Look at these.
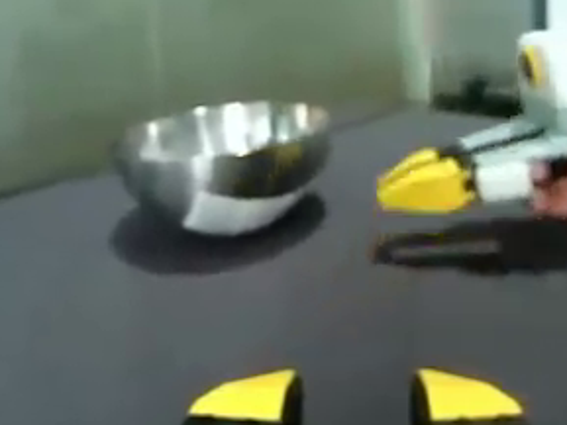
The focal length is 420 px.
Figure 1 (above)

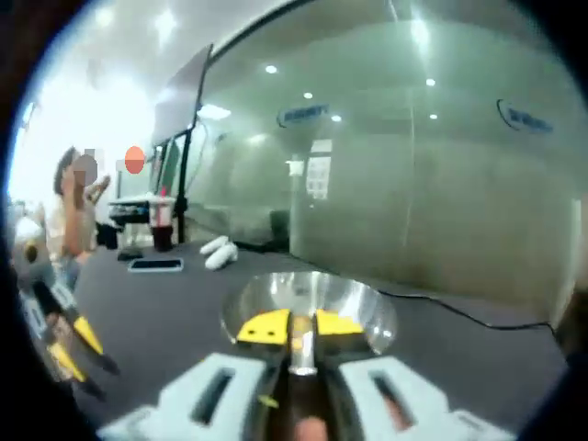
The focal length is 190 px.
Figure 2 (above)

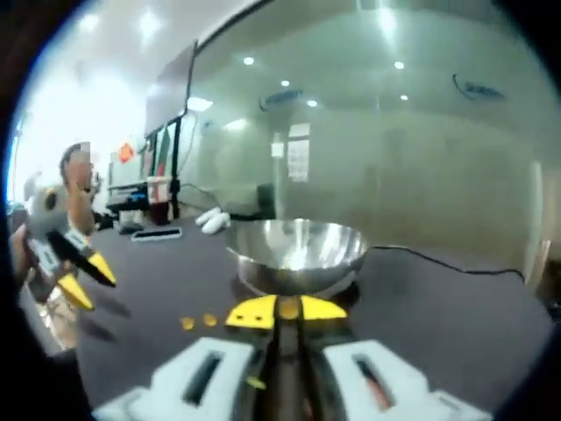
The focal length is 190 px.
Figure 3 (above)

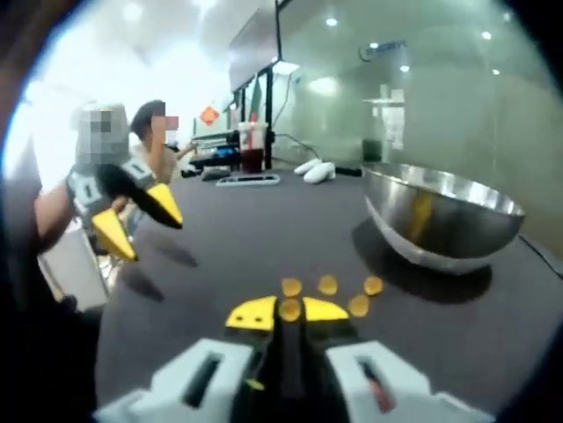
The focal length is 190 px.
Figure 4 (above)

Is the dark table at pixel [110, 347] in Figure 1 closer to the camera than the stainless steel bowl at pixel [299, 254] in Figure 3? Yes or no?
Yes
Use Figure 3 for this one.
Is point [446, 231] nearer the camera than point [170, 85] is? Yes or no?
Yes
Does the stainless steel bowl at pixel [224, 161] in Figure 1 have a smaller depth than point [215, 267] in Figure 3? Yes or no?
Yes
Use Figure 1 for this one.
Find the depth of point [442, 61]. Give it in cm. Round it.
101 cm
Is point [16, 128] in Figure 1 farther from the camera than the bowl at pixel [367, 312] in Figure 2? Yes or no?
Yes
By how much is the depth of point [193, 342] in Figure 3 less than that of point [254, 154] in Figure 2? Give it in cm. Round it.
69 cm
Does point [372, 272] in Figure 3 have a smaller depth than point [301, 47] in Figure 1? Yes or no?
Yes
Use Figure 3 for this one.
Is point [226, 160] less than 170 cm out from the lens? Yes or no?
Yes
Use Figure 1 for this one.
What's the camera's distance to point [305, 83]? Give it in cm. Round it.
83 cm
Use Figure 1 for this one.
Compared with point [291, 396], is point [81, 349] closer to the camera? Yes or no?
No
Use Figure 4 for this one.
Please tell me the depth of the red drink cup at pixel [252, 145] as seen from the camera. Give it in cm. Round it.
60 cm
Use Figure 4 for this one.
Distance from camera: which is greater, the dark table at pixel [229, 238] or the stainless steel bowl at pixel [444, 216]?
The dark table
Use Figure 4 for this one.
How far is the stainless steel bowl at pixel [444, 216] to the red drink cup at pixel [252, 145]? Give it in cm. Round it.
61 cm
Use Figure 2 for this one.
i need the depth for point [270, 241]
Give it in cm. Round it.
81 cm
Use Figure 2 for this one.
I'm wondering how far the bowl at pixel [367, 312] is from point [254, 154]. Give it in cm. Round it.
81 cm
